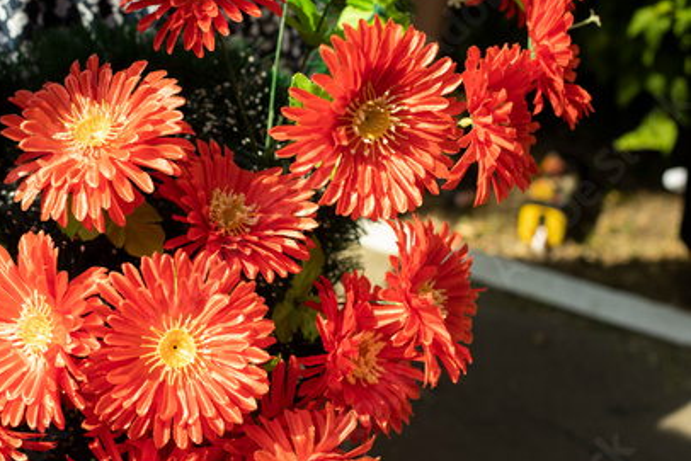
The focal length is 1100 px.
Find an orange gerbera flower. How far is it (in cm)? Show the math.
Position in the image: (375, 121)
Endpoints: (342, 213), (411, 28)
Size in the image = √((411 − 342)² + (213 − 28)²) = 197 px
Real size ≈ 9.9 cm
Depth = focal length × real size ÷ size in the image = 1100 × 9.9 ÷ 197 = 55.3 cm
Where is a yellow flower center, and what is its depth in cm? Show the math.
Position in the image: (373, 121)
Endpoints: (368, 155), (373, 87)
Size in the image = √((373 − 368)² + (155 − 87)²) = 68 px
Real size ≈ 3.4 cm
Depth = focal length × real size ÷ size in the image = 1100 × 3.4 ÷ 68 = 55.0 cm
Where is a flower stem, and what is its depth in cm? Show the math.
Position in the image: (274, 77)
Endpoints: (266, 150), (285, 2)
Size in the image = √((285 − 266)² + (150 − 2)²) = 149 px
Real size ≈ 8.5 cm
Depth = focal length × real size ÷ size in the image = 1100 × 8.5 ÷ 149 = 62.8 cm
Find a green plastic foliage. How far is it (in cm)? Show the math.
Position in the image: (296, 298)
Endpoints: (286, 341), (319, 244)
Size in the image = √((319 − 286)² + (341 − 244)²) = 102 px
Real size ≈ 5.9 cm
Depth = focal length × real size ÷ size in the image = 1100 × 5.9 ÷ 102 = 63.6 cm
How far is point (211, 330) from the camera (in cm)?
53.0
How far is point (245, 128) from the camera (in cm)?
68.4
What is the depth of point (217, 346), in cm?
53.2
